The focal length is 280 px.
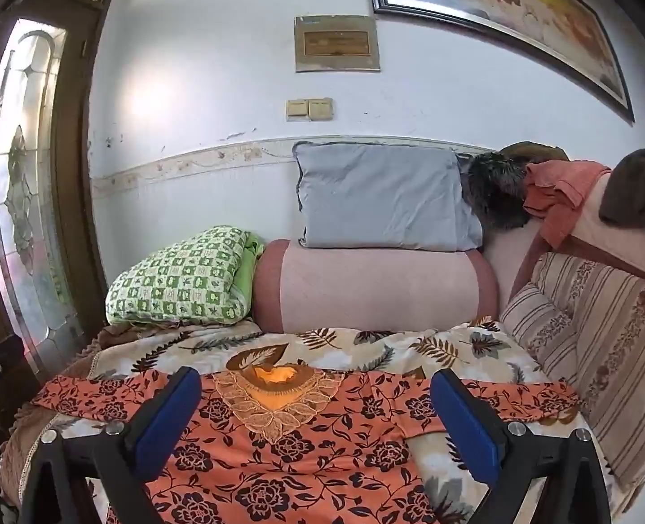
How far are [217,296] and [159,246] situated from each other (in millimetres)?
602

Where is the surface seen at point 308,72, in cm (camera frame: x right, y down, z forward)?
(-4.7, -73.5, 88.2)

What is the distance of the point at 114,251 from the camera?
1095 mm

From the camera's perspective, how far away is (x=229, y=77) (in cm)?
88.6

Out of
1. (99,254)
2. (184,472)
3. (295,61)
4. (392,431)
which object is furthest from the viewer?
(99,254)

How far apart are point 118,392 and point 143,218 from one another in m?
0.84

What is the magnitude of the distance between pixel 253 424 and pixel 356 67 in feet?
3.82

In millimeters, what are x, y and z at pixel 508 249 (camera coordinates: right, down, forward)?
(663, -58, 824)

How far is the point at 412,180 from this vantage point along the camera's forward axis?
34.19 inches

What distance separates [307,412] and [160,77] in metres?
1.38

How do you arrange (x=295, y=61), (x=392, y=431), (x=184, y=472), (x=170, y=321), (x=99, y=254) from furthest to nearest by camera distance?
(x=99, y=254) → (x=295, y=61) → (x=170, y=321) → (x=392, y=431) → (x=184, y=472)

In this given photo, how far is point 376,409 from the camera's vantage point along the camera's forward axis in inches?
18.44

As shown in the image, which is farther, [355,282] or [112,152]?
[112,152]

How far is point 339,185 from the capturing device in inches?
34.75

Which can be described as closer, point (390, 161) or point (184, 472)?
point (184, 472)

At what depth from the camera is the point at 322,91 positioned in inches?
35.57

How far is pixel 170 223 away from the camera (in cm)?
105.4

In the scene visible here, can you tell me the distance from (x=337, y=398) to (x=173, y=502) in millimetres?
371

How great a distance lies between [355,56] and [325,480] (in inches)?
49.17

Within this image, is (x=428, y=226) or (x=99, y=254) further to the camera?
(x=99, y=254)

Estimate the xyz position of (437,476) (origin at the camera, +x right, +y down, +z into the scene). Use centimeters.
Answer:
(18.3, 32.3, 30.2)

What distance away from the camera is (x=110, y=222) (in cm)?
105.3

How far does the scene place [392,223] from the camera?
876 mm
